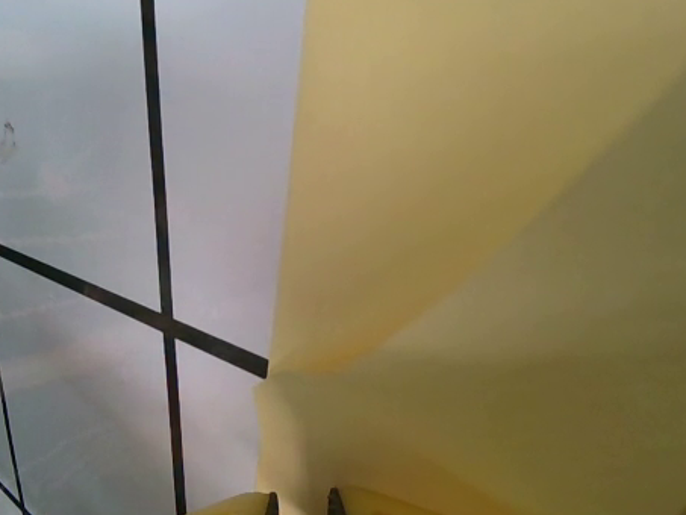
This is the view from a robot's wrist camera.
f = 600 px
Of the folded yellow paper at (521,234) and the surface at (177,176), nearest the camera position is the folded yellow paper at (521,234).
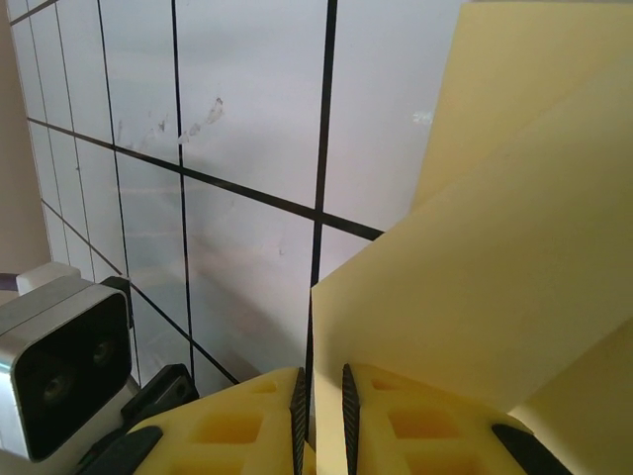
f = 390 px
Of the paper at (494,287) and the surface at (230,327), nearest the camera position is the paper at (494,287).
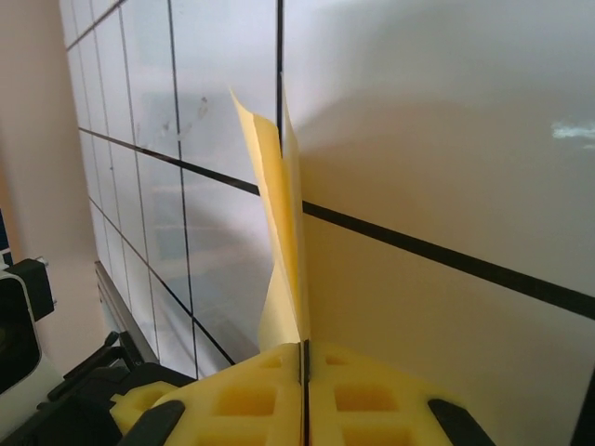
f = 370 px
Of the surface at (377,354) and the surface at (451,82), nearest the camera position is the surface at (451,82).
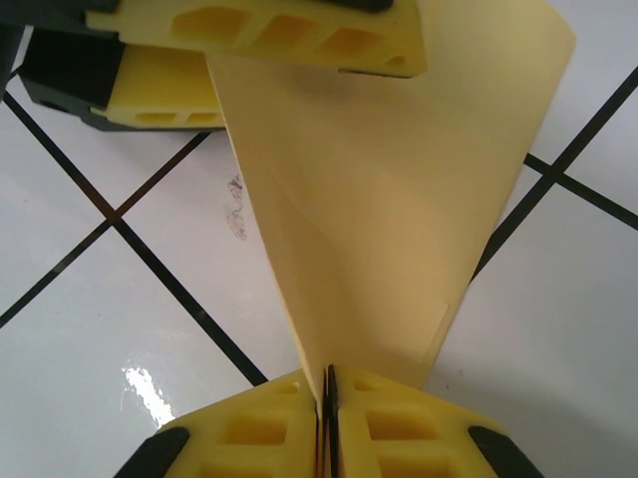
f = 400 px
Of the surface at (482,261) and the surface at (199,221), nearest the camera position is the surface at (482,261).
